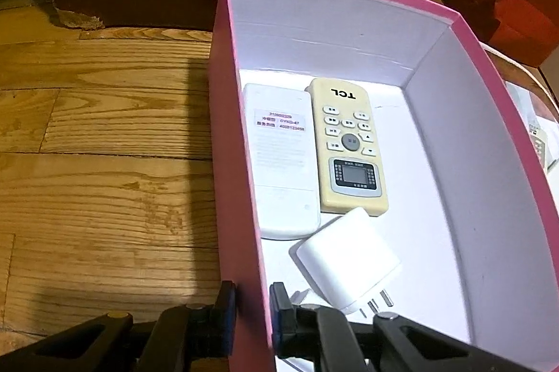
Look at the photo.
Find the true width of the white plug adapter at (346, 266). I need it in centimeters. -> 5.5 cm
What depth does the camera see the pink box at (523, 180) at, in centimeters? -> 19.5 cm
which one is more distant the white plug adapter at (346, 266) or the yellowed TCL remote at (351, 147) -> The yellowed TCL remote
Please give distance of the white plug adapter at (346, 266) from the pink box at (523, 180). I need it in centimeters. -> 14.4 cm
